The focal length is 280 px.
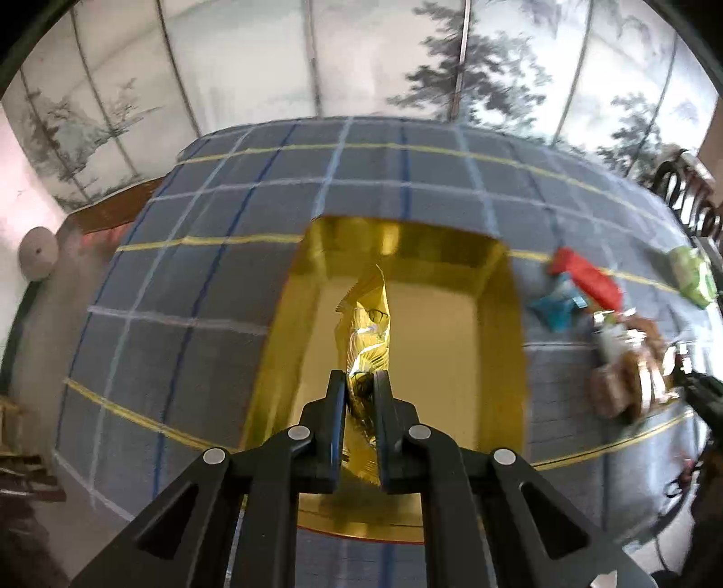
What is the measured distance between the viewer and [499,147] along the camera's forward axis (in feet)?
1.328

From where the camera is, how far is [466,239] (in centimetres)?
23.0

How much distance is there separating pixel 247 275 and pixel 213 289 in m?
0.039

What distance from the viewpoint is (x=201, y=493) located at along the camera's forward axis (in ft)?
0.159

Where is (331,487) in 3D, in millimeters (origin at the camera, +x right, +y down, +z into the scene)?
(-8, 48, 64)

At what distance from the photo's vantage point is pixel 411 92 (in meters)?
0.730

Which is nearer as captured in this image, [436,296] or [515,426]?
[515,426]

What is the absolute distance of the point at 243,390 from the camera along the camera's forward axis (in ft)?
0.684

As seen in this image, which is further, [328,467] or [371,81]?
[371,81]

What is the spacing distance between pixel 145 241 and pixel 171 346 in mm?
201

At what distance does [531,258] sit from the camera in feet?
0.889

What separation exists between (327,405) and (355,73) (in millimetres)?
1019

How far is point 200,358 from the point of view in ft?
0.731

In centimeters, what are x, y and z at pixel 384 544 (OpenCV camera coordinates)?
(1.7, 17.0, 14.6)

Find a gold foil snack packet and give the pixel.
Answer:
(368, 330)

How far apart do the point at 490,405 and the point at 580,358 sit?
0.119 metres

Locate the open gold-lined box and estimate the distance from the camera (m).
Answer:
(493, 344), 0.223 m

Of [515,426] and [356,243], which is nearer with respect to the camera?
[515,426]

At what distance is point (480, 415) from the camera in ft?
0.640
